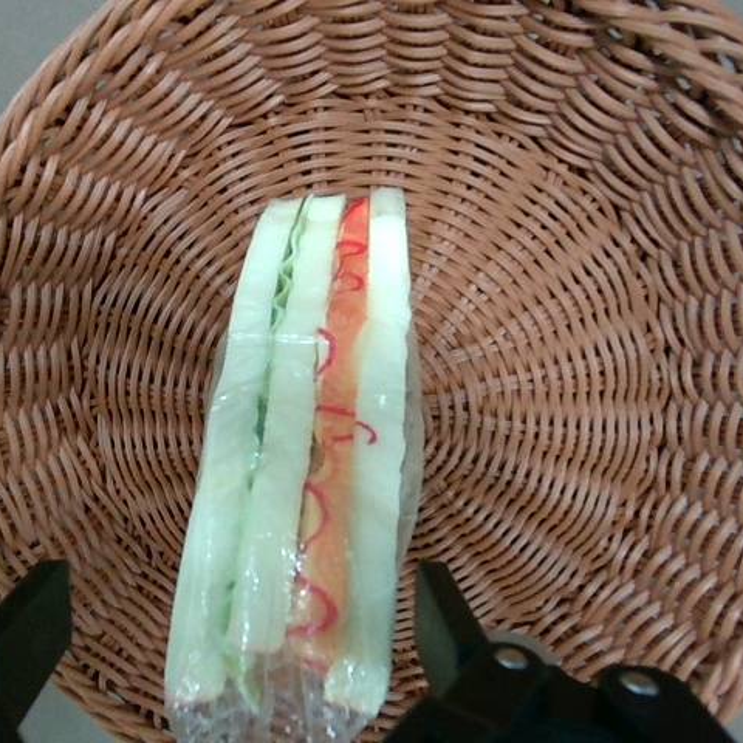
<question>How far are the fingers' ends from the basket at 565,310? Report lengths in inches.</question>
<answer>5.5</answer>
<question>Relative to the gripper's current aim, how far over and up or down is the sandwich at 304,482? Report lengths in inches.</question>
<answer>right 0.6, up 1.3</answer>
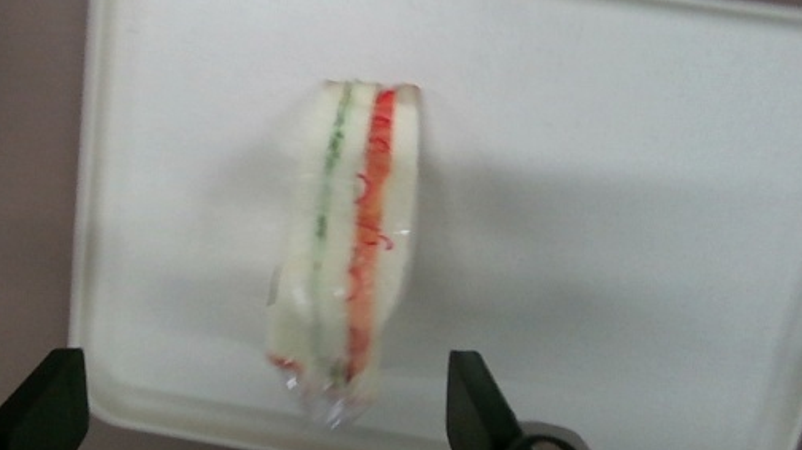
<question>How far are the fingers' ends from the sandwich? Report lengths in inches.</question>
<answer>4.0</answer>
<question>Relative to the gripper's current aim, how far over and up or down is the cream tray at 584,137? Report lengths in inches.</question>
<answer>right 5.6, up 1.6</answer>
